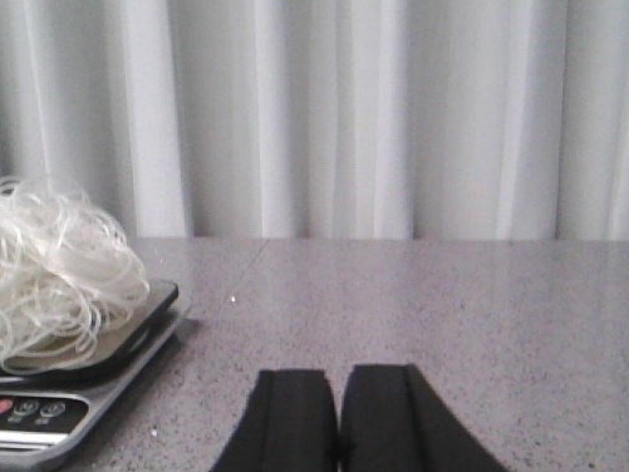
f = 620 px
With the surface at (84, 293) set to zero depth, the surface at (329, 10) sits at 0.330 m.
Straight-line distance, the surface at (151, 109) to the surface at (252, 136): 0.121 m.
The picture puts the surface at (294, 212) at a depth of 0.756 m.
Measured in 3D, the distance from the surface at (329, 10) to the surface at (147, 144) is 0.264 m.
